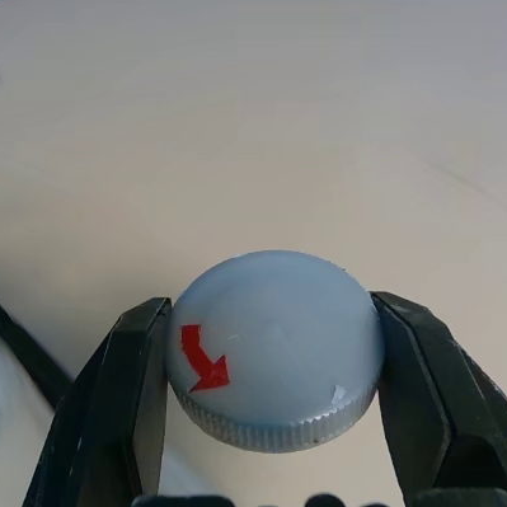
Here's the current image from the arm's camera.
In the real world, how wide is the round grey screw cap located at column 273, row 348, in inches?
2.0 in
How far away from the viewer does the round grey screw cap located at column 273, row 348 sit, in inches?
4.5 in
